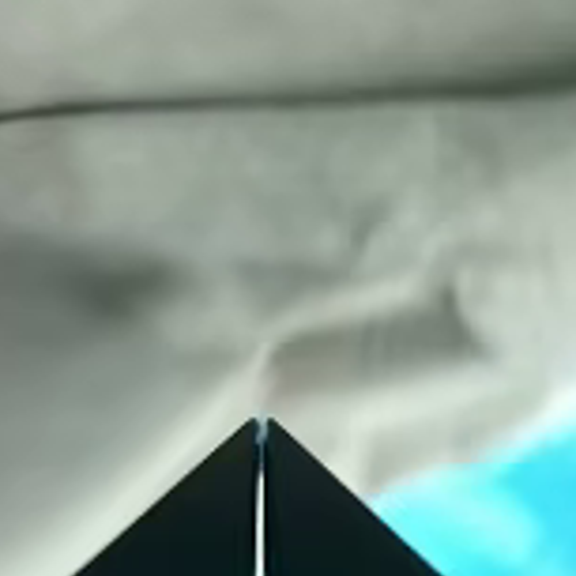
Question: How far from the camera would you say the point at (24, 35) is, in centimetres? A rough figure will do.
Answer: 20 centimetres

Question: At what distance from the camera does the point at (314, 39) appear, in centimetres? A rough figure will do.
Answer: 25 centimetres

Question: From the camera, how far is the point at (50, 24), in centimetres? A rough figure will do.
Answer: 20 centimetres

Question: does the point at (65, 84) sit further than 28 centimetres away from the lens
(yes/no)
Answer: no

